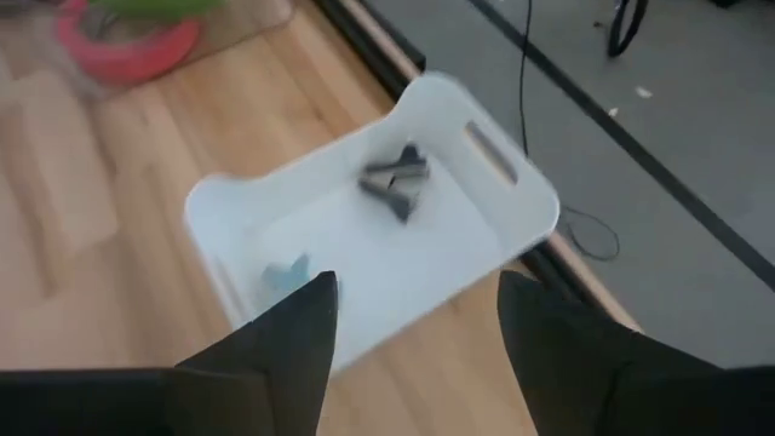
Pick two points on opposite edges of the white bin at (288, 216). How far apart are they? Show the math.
True size ≈ 20.0 cm
Opposite edges: (220, 298), (522, 155)
Apparent size = sqrt((522 - 220)^2 + (298 - 155)^2) = 334 px
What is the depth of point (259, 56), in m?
0.391
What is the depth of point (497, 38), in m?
1.599
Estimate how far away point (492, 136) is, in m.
0.265
